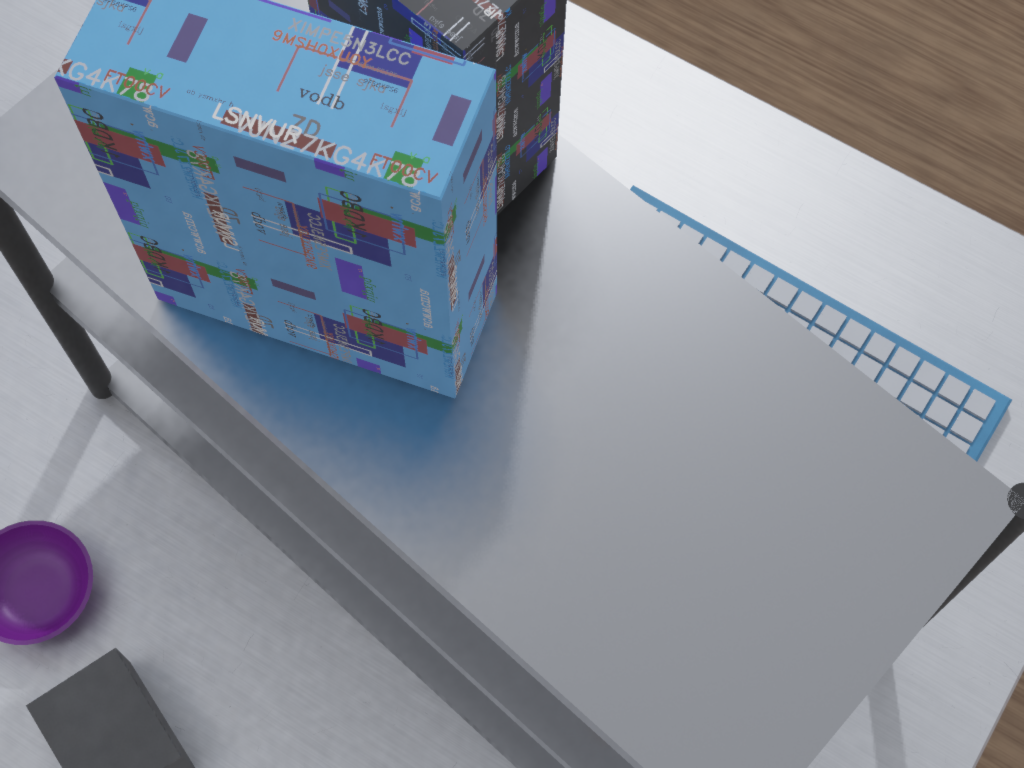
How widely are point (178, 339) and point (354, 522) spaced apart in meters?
0.173

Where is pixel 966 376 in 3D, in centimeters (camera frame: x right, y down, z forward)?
(30.9, -0.5, 108.7)

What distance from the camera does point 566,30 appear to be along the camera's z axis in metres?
1.205

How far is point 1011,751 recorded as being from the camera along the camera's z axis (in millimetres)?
1637

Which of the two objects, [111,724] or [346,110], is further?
[111,724]

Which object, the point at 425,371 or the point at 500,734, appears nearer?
the point at 425,371

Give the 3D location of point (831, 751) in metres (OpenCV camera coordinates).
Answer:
(0.201, 0.231, 1.006)

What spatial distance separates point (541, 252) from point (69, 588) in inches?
17.35

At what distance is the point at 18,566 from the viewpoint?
1.043 meters

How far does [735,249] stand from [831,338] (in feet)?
0.304

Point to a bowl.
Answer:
(41, 581)

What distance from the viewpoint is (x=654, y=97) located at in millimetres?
1184

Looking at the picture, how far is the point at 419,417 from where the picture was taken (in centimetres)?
75.0

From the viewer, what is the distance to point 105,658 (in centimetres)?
97.9

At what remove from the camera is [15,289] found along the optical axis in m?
1.122

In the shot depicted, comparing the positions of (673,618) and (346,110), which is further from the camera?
(673,618)

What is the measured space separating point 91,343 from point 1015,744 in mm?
1071

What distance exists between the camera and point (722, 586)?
28.39 inches
